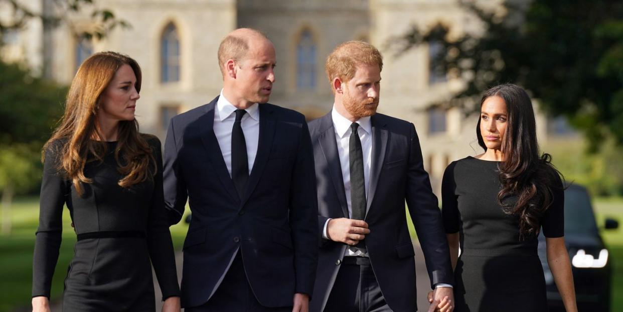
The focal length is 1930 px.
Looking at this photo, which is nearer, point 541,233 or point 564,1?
point 541,233

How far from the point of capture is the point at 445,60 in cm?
3703

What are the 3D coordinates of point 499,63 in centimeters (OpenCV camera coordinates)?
(354, -174, 3634)

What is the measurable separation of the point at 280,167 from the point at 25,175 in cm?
7027

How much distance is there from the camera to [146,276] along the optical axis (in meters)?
9.05

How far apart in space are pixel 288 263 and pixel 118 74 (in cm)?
130

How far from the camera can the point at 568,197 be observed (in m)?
22.7

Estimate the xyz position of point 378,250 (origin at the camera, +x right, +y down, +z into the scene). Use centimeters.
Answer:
(36, 51, 1033)

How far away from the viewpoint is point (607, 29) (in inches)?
1170

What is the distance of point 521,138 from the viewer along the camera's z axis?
1024 centimetres

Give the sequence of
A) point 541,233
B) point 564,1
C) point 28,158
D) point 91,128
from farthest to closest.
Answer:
point 28,158 → point 564,1 → point 541,233 → point 91,128

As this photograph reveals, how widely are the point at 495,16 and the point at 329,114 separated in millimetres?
27455

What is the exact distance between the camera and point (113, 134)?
9.27 meters

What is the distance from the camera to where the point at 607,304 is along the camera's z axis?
66.5 ft

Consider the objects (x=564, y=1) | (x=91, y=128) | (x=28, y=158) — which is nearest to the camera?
(x=91, y=128)

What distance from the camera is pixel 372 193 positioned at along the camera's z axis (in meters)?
10.4

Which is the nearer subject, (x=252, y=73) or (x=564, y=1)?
(x=252, y=73)

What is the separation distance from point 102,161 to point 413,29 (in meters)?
29.1

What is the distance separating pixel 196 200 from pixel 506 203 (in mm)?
1702

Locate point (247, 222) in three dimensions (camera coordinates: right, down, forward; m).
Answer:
(-0.32, 0.33, 9.51)

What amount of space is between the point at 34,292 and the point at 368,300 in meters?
2.22

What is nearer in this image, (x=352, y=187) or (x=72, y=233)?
(x=352, y=187)

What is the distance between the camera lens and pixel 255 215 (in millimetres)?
9531
